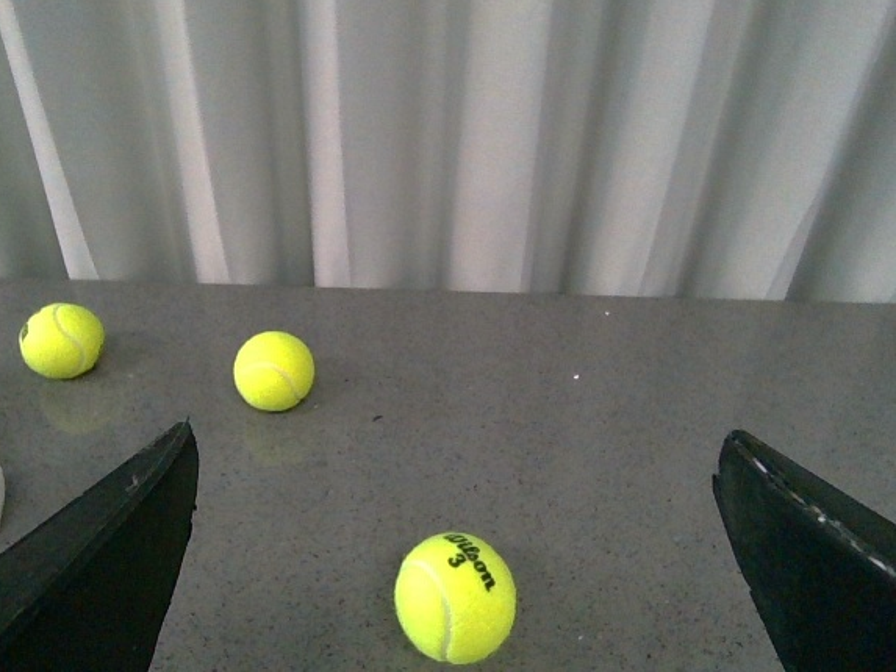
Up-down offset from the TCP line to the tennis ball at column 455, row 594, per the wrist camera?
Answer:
21.8 centimetres down
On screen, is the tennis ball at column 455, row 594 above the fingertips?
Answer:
no
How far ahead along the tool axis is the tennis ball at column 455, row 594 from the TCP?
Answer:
12.5 centimetres
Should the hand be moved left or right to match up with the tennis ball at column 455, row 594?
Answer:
right
